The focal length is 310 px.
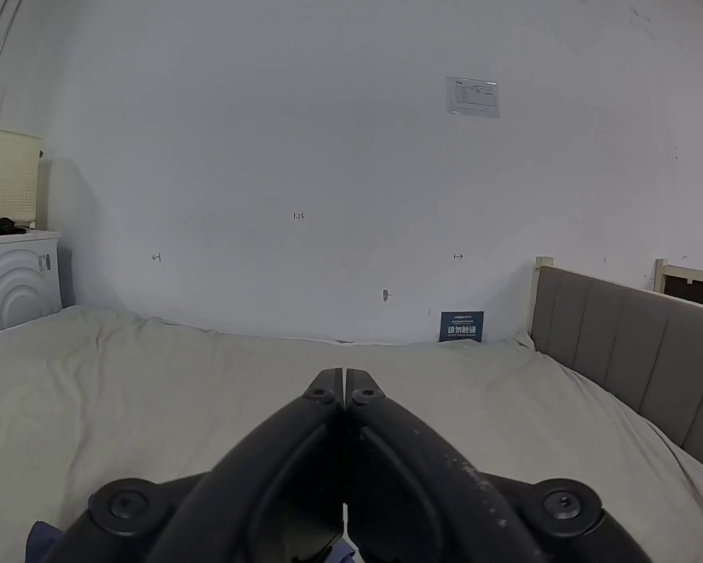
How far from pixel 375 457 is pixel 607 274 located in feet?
5.175

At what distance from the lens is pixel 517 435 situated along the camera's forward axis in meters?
0.567

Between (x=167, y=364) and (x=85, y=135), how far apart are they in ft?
4.306

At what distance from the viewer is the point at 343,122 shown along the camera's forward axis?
1.076 meters

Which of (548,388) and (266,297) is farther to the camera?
(266,297)

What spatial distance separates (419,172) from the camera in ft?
3.612

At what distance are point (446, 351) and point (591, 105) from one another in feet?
4.186

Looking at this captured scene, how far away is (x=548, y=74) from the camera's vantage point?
39.04 inches

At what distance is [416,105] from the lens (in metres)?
1.053

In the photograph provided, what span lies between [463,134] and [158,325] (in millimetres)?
1416

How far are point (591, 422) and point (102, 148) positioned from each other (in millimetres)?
2074

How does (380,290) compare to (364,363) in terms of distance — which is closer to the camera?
(364,363)

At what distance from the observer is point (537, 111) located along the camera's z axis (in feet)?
3.382

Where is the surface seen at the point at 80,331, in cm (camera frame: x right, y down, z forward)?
(-97.3, 22.1, 86.1)

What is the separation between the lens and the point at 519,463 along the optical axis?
1.575 ft

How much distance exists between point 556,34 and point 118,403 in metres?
2.107

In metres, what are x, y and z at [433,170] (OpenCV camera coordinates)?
(0.309, -0.408, 1.097)

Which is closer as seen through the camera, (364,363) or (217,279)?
(364,363)

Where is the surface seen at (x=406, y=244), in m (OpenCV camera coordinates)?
(0.206, -0.135, 1.148)

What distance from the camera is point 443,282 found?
1.168 metres

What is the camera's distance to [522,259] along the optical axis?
1143 millimetres
